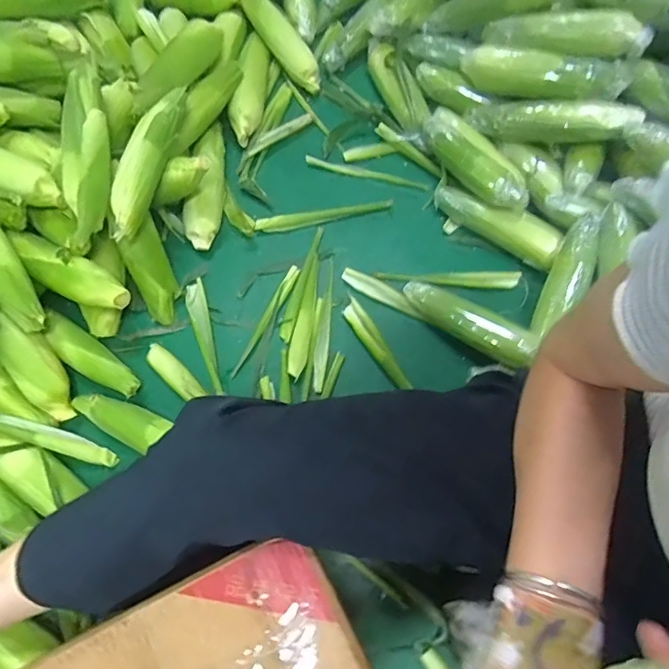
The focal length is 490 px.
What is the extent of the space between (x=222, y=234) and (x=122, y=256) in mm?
148

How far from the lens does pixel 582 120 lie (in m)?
0.67

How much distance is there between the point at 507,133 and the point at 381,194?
20.6cm

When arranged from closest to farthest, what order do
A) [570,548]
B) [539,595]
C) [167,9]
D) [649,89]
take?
[539,595]
[570,548]
[649,89]
[167,9]

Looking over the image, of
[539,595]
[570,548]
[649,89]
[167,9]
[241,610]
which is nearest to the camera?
[539,595]

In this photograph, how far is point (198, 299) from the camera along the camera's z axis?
0.70 meters

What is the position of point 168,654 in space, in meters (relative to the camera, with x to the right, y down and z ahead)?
(-0.141, 0.272, 0.415)

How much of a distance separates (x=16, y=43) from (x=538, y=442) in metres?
0.77

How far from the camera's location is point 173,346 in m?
0.70

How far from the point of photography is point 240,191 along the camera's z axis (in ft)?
2.51

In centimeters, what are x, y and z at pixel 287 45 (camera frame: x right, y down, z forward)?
(-7.6, -46.3, 78.1)

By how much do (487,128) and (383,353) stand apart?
0.38 metres

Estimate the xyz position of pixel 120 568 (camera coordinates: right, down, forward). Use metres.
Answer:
(-0.199, 0.218, 0.453)

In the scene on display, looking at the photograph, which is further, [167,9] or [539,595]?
[167,9]

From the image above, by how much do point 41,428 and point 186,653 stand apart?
14.44 inches

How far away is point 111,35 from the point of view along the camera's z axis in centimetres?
80.4

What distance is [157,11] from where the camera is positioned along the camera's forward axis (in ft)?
2.85

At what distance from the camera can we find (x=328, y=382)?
683mm

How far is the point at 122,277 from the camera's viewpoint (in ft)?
2.26

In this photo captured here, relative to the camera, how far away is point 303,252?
740 mm

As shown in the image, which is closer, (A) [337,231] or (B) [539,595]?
(B) [539,595]

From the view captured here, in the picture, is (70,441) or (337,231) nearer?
(70,441)

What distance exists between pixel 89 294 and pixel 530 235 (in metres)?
0.61
